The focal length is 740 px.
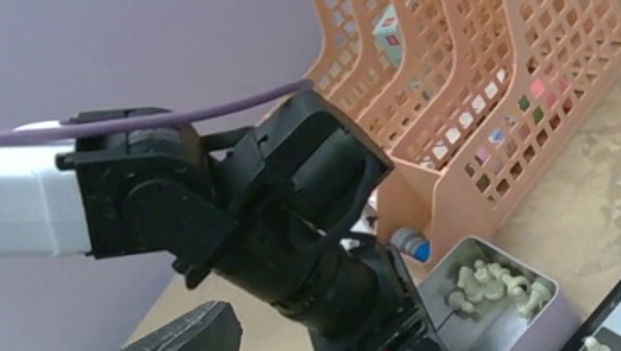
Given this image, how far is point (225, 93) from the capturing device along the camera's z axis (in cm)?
100.9

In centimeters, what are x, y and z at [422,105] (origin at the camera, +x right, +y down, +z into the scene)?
(11.9, -7.3, 77.2)

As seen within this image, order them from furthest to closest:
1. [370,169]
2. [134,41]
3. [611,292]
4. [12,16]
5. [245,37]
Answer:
[245,37] → [134,41] → [12,16] → [611,292] → [370,169]

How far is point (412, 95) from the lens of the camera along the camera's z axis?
766 millimetres

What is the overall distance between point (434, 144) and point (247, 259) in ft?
1.00

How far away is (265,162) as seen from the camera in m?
0.42

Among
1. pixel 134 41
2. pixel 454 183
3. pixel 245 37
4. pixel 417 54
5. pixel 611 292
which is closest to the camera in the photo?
pixel 611 292

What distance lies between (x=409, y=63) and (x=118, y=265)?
425mm

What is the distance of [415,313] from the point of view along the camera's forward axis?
1.500 ft

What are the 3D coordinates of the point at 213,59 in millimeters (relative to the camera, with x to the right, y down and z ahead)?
(-118, -146, 998)

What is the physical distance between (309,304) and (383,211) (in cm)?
22.2

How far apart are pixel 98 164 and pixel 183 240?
0.06 metres

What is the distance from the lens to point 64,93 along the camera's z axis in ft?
2.90

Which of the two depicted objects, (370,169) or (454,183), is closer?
(370,169)

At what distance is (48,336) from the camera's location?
868 mm

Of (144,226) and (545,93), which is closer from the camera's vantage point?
(144,226)

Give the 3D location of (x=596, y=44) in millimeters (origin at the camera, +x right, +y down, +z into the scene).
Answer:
(265, -123, 658)

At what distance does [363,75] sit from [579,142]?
255 millimetres

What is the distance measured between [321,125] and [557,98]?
0.32m

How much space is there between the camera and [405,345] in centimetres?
46.2

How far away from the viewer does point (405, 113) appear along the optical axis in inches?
30.22

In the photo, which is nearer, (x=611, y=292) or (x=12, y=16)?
(x=611, y=292)

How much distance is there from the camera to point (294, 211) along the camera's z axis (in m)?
0.43
